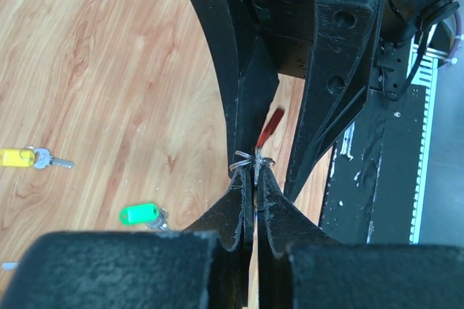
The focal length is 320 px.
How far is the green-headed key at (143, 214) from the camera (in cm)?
38.8
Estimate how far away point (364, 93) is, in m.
0.185
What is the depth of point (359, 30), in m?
0.121
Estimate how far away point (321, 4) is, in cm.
11.8
